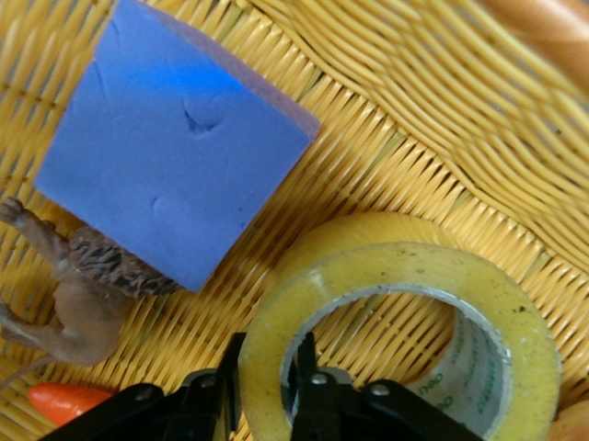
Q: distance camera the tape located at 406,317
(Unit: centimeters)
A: about 16.3 cm
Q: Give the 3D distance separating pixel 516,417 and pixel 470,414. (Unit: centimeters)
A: about 1.8 cm
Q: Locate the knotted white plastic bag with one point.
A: I can't see the knotted white plastic bag here.
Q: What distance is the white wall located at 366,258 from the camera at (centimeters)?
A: This image doesn't seem to have a white wall in it.
